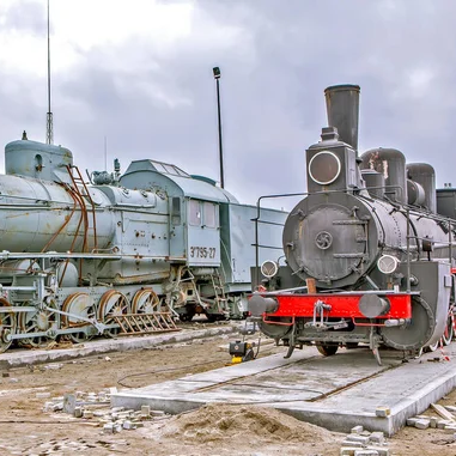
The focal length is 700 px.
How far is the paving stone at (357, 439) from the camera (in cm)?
593.2
